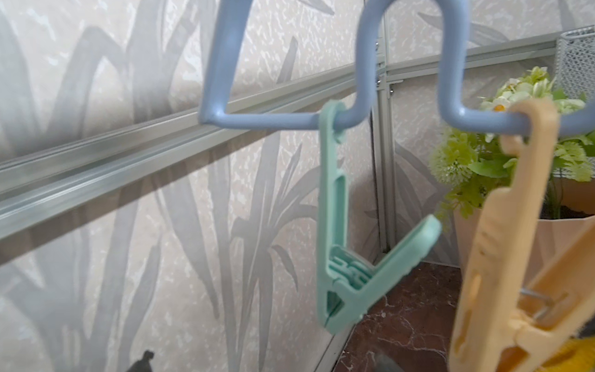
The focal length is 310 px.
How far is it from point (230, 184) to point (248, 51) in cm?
14.1

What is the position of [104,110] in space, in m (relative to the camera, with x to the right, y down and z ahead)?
(-0.139, -0.051, 0.211)

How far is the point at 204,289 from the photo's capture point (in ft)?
0.98

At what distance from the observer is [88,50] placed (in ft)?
0.66

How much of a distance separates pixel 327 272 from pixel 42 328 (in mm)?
195

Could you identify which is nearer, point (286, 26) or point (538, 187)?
point (538, 187)

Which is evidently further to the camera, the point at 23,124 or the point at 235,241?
the point at 235,241

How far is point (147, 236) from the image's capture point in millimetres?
244

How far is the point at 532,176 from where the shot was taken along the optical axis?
7.8 cm

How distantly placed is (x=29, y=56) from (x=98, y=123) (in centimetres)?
5.1

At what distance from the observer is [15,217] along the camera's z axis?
135 millimetres

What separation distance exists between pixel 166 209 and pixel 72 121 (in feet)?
0.31

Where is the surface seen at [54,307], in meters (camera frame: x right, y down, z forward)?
(-0.159, 0.074, 0.184)

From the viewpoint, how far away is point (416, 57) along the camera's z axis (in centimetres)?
63.5

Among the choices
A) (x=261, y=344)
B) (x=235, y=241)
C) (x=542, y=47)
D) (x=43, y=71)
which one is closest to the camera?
(x=43, y=71)

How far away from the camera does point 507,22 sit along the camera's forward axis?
1.846 feet

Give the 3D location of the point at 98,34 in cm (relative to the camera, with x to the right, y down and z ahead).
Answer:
(-14.0, -9.9, 20.6)

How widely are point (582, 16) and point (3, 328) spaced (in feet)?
2.49

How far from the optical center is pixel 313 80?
1.257ft

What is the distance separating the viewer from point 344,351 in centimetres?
50.1

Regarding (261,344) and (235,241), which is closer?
(235,241)

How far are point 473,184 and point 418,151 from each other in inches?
9.71

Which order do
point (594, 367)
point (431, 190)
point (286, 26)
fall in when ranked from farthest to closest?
point (431, 190), point (286, 26), point (594, 367)
